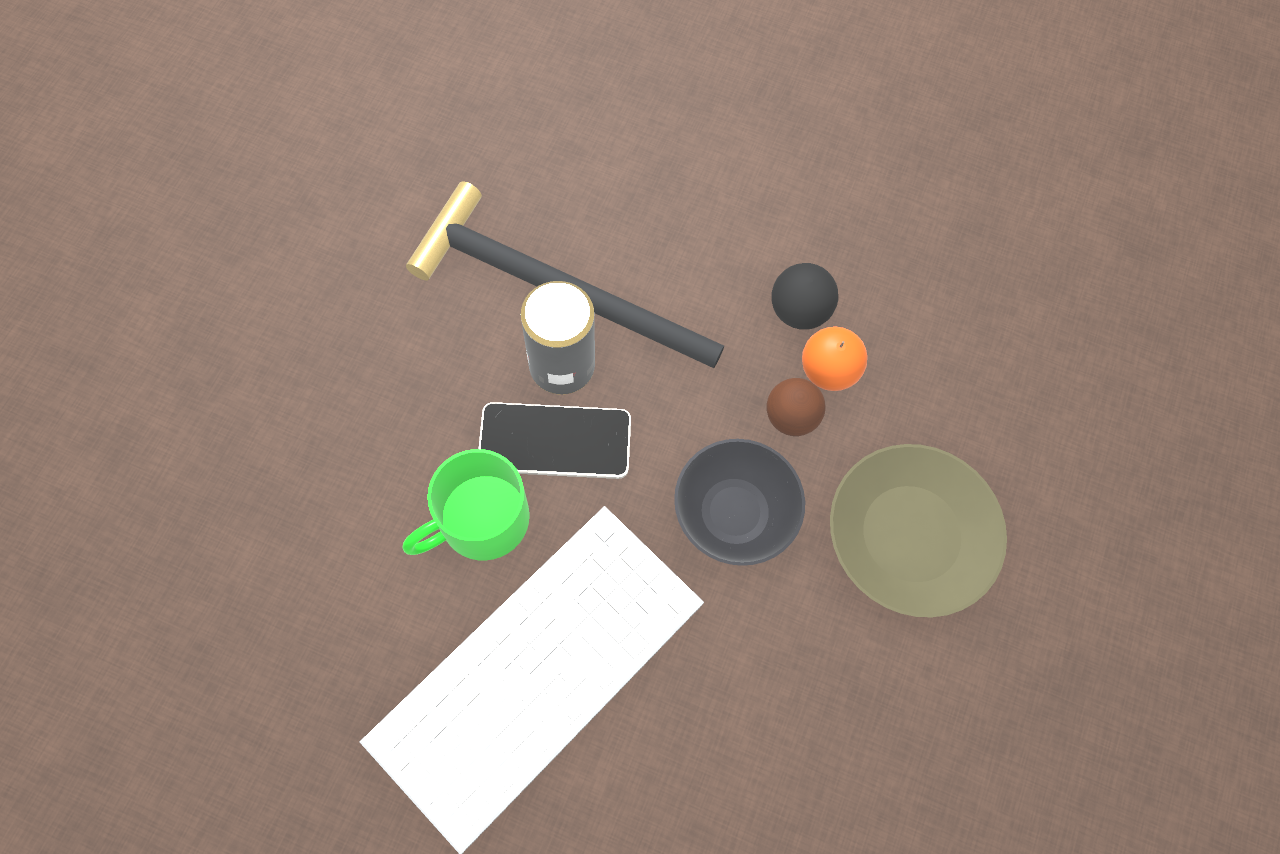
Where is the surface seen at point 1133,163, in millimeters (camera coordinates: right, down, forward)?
(549, -293, 1146)

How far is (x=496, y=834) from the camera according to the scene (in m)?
0.887

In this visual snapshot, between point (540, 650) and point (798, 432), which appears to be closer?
point (540, 650)

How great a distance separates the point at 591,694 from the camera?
0.913 m

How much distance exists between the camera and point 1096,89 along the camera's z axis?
1178mm

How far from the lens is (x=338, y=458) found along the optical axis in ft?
3.269

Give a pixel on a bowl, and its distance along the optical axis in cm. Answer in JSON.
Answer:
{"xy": [739, 502], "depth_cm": 99.2}

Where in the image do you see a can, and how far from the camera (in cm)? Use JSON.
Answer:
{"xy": [559, 336], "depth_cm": 91.5}

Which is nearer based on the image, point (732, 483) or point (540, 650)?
point (540, 650)

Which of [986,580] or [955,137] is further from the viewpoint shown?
[955,137]

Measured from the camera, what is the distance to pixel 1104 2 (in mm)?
1222

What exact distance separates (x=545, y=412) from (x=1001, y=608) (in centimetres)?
47.3

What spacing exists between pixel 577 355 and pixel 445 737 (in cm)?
35.7

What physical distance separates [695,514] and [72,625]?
0.577m

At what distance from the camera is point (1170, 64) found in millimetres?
1194

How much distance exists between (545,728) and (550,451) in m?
0.258

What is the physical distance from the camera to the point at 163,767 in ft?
2.938

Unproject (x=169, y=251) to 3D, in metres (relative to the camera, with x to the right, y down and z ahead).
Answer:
(-0.487, -0.182, 1.066)

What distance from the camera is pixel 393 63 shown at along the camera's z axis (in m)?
1.156
